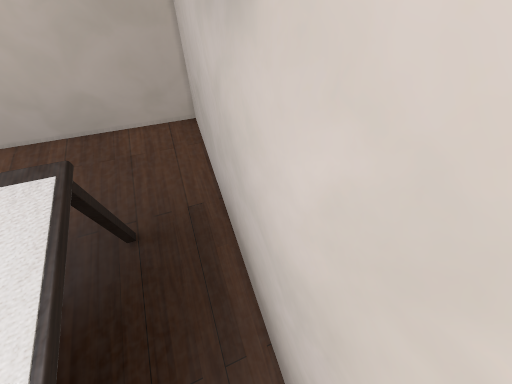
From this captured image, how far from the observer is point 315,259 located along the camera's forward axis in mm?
354

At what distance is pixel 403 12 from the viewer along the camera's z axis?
0.446ft

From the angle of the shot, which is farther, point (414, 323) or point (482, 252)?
point (414, 323)

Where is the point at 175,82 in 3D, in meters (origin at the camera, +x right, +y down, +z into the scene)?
(-0.679, -0.923, 1.696)

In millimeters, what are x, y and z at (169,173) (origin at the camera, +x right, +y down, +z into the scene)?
(-718, -153, 1669)

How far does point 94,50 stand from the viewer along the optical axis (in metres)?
1.345

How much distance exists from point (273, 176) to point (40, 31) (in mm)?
1768

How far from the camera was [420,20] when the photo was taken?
0.128 m

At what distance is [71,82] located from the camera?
1.443 meters

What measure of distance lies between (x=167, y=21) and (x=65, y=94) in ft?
3.048

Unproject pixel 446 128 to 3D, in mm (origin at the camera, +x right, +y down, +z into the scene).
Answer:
(123, -41, 130)

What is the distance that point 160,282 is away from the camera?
4.088 ft

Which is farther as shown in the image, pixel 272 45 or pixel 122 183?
pixel 122 183

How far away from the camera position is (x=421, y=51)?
132 millimetres

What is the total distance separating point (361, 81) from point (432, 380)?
286mm

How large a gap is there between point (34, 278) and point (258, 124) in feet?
2.444

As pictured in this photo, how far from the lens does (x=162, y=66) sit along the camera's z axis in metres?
1.565

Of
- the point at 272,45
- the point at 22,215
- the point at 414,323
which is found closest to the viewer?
the point at 414,323

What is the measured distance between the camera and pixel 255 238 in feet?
2.616

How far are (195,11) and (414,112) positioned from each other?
36.59 inches

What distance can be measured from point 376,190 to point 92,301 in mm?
1570

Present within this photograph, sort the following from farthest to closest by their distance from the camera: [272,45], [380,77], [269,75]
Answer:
[269,75] > [272,45] > [380,77]

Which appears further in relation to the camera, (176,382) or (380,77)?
(176,382)
